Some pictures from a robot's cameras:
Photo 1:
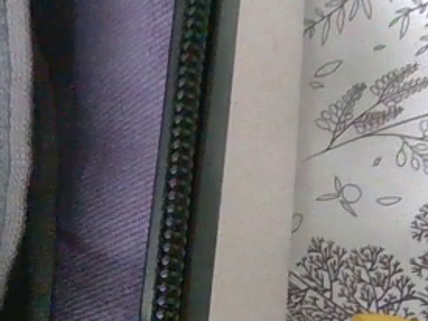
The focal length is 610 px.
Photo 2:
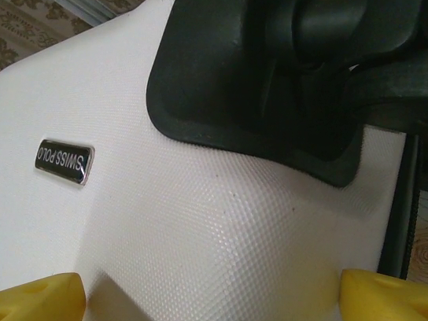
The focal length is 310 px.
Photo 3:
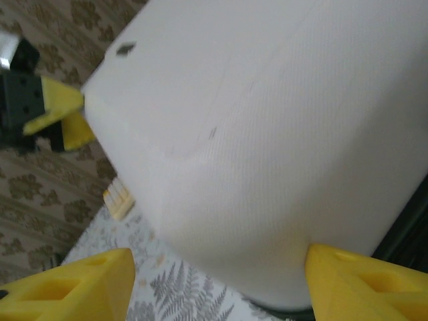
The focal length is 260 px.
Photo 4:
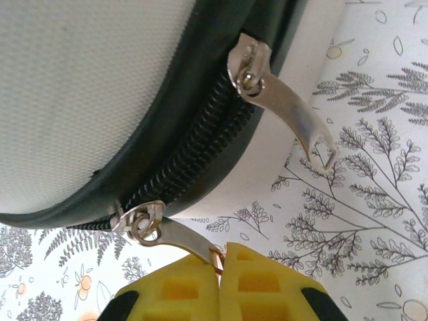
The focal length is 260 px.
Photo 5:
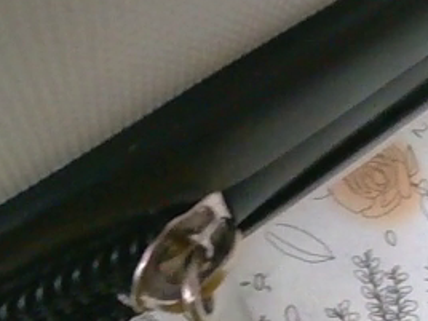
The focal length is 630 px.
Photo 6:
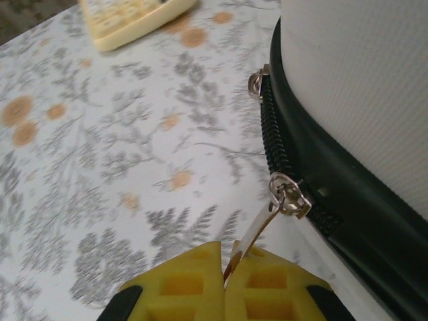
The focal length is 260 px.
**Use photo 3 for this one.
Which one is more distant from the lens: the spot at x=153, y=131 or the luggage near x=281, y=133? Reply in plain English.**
The spot at x=153, y=131 is the farther one.

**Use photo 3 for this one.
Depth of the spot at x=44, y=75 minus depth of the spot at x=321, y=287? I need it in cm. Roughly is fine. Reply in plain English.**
Approximately 52 cm.

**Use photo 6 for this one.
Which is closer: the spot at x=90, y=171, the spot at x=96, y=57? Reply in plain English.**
Pretty sure it's the spot at x=90, y=171.

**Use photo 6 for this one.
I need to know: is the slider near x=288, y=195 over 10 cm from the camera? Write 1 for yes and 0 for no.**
0

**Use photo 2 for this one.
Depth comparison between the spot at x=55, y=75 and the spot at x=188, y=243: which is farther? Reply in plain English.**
It's the spot at x=55, y=75.

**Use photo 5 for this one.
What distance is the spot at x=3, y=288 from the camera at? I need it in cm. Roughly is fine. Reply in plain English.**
Somewhere near 8 cm.

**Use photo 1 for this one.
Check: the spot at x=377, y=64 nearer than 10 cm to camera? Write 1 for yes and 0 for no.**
0

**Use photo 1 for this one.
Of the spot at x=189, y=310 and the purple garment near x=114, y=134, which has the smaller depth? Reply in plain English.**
The spot at x=189, y=310 is closer to the camera.

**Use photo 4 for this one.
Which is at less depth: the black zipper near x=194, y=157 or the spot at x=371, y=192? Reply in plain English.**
The black zipper near x=194, y=157 is in front.

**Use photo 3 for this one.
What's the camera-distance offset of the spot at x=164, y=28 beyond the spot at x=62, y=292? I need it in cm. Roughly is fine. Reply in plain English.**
Looks like 14 cm.

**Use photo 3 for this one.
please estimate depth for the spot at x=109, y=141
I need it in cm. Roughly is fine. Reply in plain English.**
Roughly 19 cm from the viewpoint.

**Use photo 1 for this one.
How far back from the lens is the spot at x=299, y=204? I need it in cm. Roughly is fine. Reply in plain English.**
20 cm.

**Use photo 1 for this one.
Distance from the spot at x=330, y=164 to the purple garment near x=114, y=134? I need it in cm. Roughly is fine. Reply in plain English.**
They're about 9 cm apart.

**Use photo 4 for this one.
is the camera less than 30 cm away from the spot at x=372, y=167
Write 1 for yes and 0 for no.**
1

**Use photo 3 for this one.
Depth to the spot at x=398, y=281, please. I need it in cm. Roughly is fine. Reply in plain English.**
It's 7 cm away.

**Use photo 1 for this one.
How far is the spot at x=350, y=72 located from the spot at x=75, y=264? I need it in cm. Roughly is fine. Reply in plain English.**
I'd say 11 cm.

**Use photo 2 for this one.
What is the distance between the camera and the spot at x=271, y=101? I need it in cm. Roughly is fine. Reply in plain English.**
Looks like 8 cm.

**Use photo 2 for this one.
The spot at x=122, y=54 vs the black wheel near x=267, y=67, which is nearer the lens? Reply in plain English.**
Closer: the black wheel near x=267, y=67

